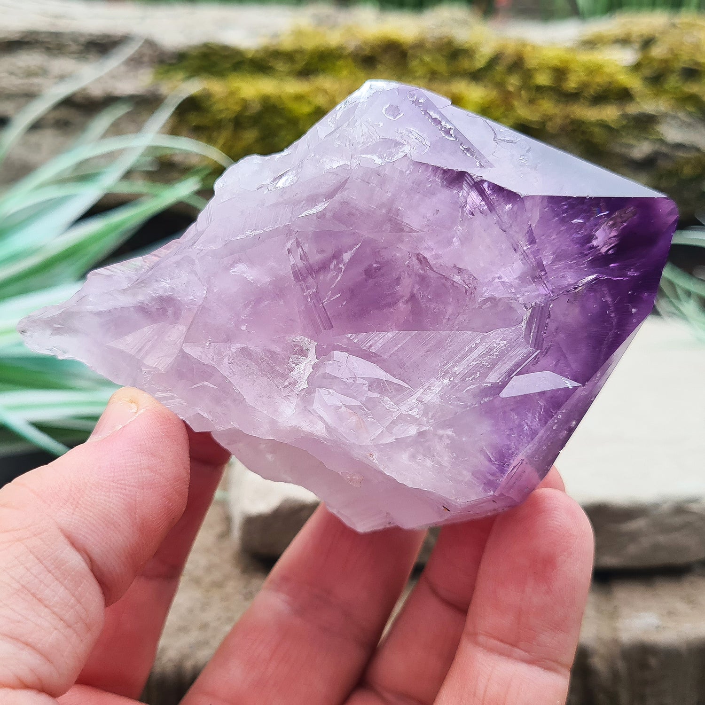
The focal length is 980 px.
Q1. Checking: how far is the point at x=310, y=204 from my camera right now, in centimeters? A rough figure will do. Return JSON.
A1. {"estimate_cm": 15}

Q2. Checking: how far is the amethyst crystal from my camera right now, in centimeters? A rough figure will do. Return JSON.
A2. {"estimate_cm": 15}

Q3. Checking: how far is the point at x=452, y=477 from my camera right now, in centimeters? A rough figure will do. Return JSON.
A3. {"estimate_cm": 15}

